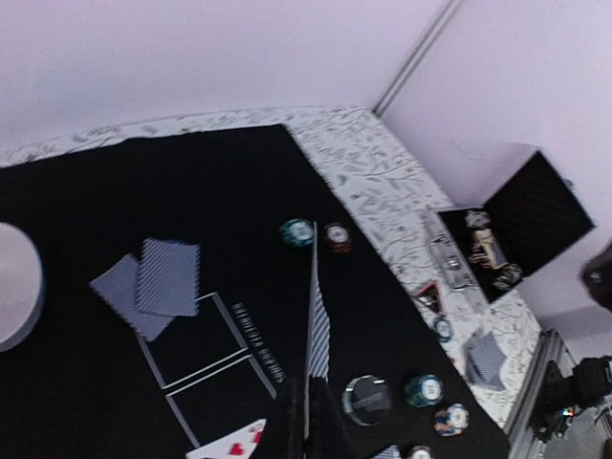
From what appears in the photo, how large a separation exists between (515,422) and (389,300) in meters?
0.330

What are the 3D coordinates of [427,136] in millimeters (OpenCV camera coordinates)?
(312, -222, 754)

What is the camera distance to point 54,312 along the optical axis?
0.805 feet

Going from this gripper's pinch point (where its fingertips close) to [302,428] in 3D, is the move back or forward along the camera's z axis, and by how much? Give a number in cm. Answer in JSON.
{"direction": "back", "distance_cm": 2.5}

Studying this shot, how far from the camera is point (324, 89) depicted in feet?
2.119

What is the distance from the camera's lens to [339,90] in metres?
0.680

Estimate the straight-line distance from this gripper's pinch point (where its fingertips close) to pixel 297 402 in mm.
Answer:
18

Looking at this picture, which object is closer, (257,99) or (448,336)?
(448,336)

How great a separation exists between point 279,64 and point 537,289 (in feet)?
2.388

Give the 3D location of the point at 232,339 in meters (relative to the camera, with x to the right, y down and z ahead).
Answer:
(-0.072, 0.118, 0.317)

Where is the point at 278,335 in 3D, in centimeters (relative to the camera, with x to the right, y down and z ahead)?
(-2.7, 12.0, 34.2)

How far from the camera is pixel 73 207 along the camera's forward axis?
31.5 centimetres

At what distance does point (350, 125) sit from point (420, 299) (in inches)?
16.11

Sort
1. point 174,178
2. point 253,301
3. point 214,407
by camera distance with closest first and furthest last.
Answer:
point 214,407 → point 253,301 → point 174,178

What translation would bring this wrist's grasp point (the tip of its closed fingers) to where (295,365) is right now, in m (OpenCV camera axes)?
(-0.009, 0.099, 0.234)

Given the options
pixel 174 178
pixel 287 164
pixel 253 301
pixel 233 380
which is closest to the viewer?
pixel 233 380

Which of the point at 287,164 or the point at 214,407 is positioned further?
the point at 287,164

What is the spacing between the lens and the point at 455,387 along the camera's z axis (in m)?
0.393

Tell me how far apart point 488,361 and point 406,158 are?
0.473 m

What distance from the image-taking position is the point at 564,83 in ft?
1.543

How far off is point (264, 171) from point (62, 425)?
16.37 inches

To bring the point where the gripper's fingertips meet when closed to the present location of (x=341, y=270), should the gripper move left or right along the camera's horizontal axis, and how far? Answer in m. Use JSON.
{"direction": "right", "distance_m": 0.052}

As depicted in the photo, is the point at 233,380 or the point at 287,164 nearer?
the point at 233,380

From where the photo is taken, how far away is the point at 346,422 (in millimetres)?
310

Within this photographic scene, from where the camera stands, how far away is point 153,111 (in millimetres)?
441

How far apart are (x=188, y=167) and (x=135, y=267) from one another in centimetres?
16.9

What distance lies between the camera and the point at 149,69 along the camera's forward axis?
37.8 centimetres
